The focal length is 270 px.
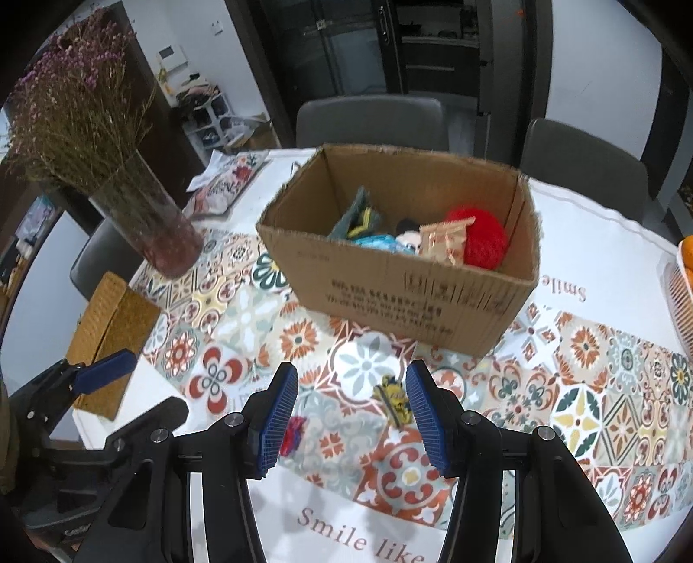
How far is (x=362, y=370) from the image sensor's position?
293 mm

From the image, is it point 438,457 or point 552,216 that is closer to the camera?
point 438,457

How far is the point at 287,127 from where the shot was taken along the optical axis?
145.7 centimetres

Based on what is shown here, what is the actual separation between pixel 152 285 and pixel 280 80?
1.525 metres

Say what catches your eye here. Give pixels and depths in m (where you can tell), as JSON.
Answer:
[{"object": "red pom-pom", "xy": [480, 238], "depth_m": 0.246}, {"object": "patterned cloth", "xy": [584, 389]}, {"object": "open cardboard box", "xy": [390, 299], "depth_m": 0.230}, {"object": "beige snack packet", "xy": [446, 238], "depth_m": 0.240}, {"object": "blue packet", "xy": [377, 242]}, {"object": "grey-green cloth", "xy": [357, 212], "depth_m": 0.290}]

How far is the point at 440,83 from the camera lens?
83.95 inches

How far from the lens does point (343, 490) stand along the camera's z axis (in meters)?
0.227

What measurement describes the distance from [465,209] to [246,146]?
64.52 inches

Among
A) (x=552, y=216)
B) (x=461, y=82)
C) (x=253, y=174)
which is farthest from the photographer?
(x=461, y=82)

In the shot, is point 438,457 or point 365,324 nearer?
point 438,457

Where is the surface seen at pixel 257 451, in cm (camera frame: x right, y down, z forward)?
(-2.7, 4.4, 6.5)

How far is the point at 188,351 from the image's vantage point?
0.350 m

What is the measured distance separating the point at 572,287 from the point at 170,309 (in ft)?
2.143

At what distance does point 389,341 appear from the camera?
12.00 inches

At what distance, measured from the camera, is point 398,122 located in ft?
1.550

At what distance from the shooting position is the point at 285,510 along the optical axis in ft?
0.726

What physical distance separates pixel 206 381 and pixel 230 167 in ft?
1.511

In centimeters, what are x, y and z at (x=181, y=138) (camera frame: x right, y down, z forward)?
(-117.5, -111.2, 132.9)
